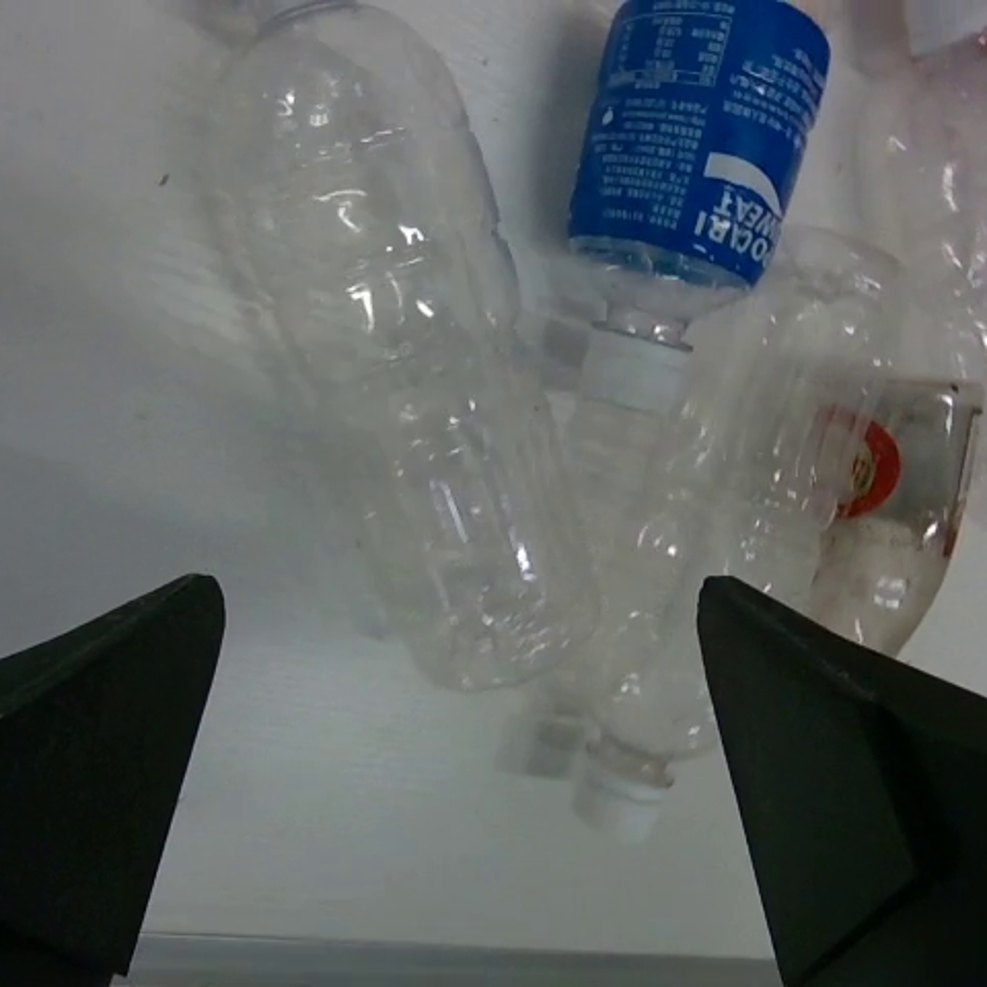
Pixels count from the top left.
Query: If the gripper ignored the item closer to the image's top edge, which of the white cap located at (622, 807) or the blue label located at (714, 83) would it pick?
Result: the white cap
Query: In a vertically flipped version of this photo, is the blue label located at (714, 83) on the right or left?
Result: right
